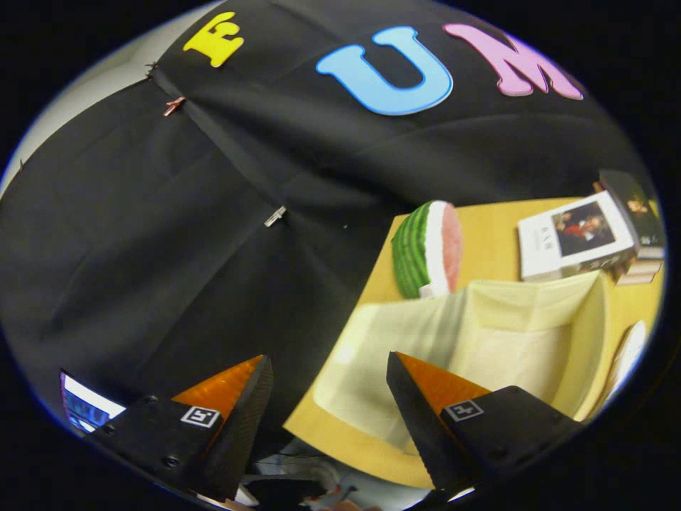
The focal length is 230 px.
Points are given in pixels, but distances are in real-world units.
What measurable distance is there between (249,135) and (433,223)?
724 mm

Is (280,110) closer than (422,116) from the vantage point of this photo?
No

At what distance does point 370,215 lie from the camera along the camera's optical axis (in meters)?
0.900

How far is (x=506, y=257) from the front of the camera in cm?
44.2

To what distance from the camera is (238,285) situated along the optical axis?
78.5 centimetres

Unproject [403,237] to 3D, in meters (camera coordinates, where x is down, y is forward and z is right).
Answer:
(-0.049, 0.524, 0.147)

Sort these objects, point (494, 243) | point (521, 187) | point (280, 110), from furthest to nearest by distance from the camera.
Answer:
point (280, 110)
point (521, 187)
point (494, 243)

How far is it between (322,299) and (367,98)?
2.926ft

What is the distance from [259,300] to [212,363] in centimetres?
33.3

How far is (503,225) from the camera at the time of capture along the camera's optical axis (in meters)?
0.508

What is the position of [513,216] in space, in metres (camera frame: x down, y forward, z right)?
(-0.127, 0.500, 0.476)

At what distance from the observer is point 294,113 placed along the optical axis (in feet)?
2.019

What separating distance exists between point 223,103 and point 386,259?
0.855m

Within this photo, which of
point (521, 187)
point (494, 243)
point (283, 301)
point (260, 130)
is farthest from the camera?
point (283, 301)

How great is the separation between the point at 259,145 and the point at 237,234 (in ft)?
1.298

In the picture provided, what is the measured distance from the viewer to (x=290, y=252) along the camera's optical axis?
953 millimetres

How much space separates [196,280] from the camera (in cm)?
68.4

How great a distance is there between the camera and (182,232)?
65.3 cm

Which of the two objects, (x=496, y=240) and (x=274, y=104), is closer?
(x=496, y=240)

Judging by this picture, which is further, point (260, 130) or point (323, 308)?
point (323, 308)

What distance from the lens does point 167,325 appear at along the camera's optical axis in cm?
58.6

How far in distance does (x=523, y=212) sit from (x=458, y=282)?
0.312 m

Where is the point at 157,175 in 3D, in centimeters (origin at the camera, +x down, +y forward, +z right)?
(-32.4, 56.6, -61.6)
